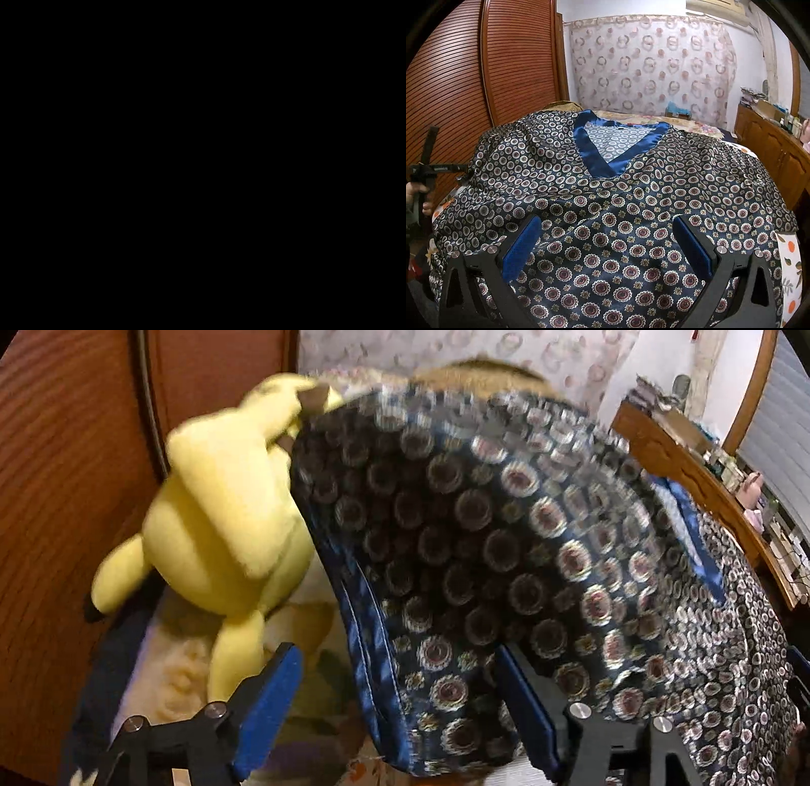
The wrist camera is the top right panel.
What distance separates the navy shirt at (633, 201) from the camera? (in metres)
Looks like 0.180 metres.
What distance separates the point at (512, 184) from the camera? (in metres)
Looks like 0.226 metres.
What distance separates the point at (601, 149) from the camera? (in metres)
Looks like 0.306 metres.
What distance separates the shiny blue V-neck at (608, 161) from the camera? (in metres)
Looks like 0.271 metres.
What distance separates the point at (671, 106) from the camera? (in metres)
Looks like 1.702 metres.
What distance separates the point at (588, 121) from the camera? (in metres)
Looks like 0.393 metres.
